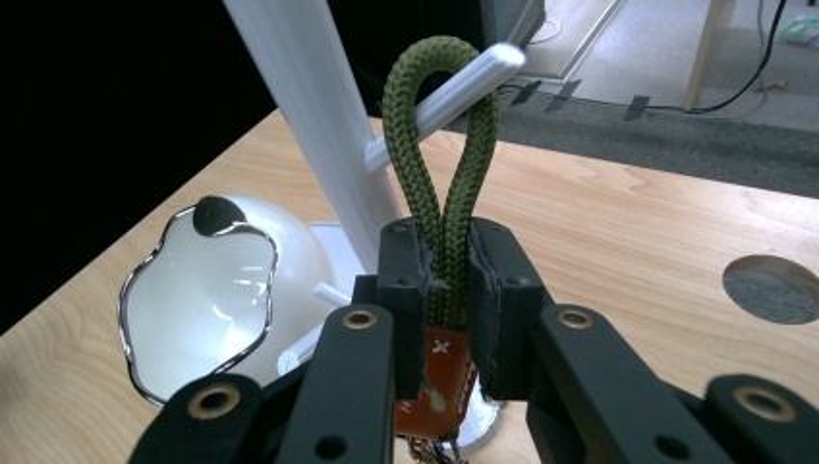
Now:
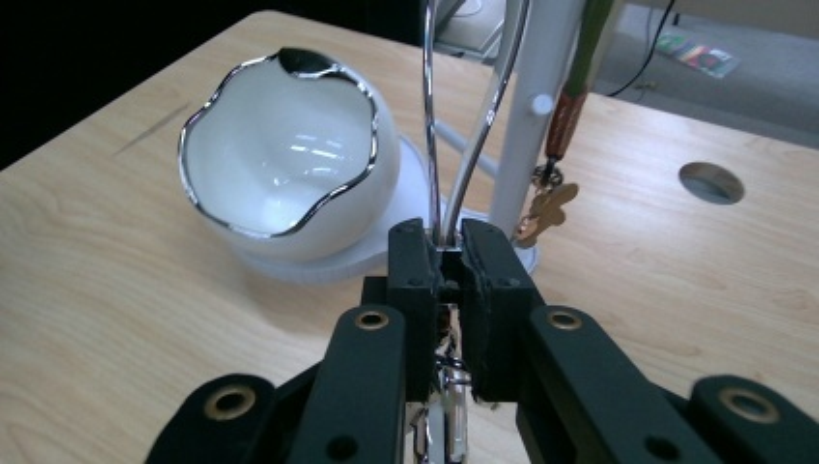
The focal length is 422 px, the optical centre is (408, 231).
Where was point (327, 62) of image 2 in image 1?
[232, 215]
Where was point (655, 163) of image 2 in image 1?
[695, 261]
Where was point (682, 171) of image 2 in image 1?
[733, 268]
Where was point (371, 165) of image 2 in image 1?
[266, 331]
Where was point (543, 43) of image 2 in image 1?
[355, 238]
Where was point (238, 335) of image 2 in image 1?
out of view
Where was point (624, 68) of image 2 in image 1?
[739, 70]
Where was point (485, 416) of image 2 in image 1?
out of view
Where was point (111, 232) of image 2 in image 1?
[111, 358]
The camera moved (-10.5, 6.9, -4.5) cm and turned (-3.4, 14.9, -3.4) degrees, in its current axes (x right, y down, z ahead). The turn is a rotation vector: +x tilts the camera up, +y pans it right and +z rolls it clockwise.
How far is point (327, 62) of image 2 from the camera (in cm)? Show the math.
Same point in image 1: (232, 215)
Lens distortion: small
With the camera's turn undone = (232, 215) rotated by (3.4, -14.9, 3.4) degrees = (85, 169)
Parallax in x = 85 − 327 = -242 px
Pixels from centre = 85 − 408 = -323 px
Depth = (focal length × move right − pixels from centre × move ahead) / parallax = (422 × (-10.5) − (-323) × (-4.5)) / (-242) = (-4431 − 1453.5) / (-242) = -5884.5 / (-242) = 24.3 cm
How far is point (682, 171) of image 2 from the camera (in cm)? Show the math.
Same point in image 1: (733, 268)
Lens distortion: small
With the camera's turn undone = (733, 268) rotated by (3.4, -14.9, 3.4) degrees = (582, 253)
Parallax in x = 582 − 682 = -100 px
Pixels from centre = 582 − 408 = 174 px
Depth = (focal length × move right − pixels from centre × move ahead) / parallax = (422 × (-10.5) − 174 × (-4.5)) / (-100) = (-4431 − (-783)) / (-100) = -3648 / (-100) = 36.5 cm
